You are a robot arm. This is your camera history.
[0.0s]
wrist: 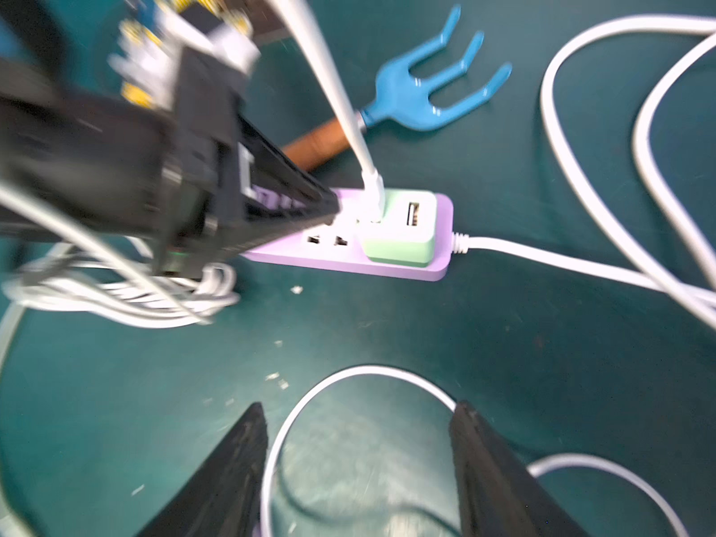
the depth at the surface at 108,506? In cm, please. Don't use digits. Twenty-two centimetres.
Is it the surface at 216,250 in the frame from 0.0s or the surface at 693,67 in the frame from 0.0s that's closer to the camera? The surface at 216,250 in the frame from 0.0s.
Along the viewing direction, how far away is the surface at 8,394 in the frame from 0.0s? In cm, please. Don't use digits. Twenty-five centimetres.
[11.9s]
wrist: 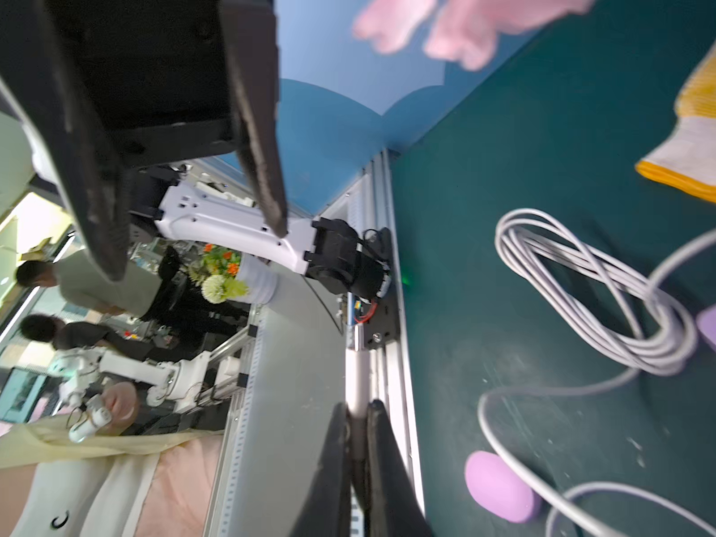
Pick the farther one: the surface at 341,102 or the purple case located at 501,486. The surface at 341,102.
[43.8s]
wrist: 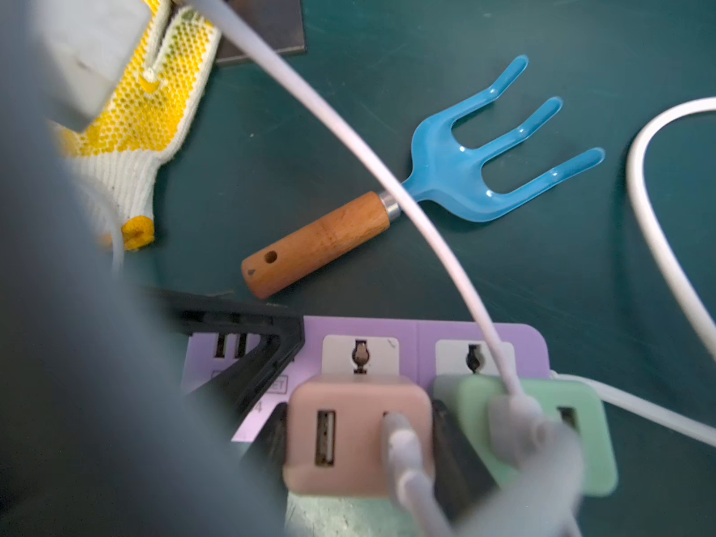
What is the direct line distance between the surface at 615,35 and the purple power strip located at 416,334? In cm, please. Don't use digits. Twenty-five centimetres.
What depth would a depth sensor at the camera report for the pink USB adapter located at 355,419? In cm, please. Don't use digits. Nine centimetres.
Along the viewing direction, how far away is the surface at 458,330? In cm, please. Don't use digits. Thirteen centimetres.
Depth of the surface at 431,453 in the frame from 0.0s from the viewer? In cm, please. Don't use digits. Nineteen centimetres.
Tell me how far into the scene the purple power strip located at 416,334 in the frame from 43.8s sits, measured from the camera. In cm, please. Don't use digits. Thirteen centimetres.
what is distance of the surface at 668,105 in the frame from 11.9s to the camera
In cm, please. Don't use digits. Twenty-nine centimetres.
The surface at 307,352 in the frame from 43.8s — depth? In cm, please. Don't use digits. Fourteen centimetres.
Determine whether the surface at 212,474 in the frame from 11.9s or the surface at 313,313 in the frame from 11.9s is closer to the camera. The surface at 313,313 in the frame from 11.9s.
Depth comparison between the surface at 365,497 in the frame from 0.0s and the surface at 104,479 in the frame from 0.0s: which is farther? The surface at 104,479 in the frame from 0.0s.
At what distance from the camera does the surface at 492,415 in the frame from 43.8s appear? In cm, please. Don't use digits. Ten centimetres.
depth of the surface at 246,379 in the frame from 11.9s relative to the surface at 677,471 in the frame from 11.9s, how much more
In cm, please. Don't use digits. Fifty-six centimetres.
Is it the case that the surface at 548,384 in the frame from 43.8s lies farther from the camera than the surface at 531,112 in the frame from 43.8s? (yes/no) No.
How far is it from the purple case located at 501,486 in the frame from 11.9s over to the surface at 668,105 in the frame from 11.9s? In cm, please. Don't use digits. Thirty-seven centimetres.
